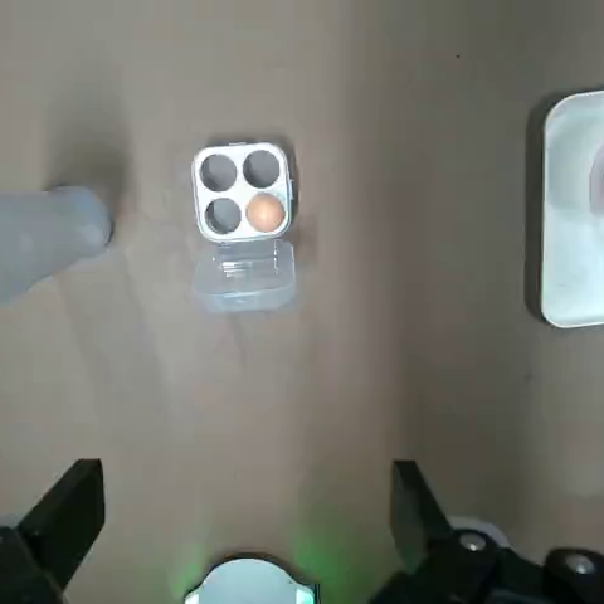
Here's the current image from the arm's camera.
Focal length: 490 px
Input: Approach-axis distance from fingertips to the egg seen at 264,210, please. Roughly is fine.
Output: 15 in
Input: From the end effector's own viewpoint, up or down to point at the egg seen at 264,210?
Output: Up
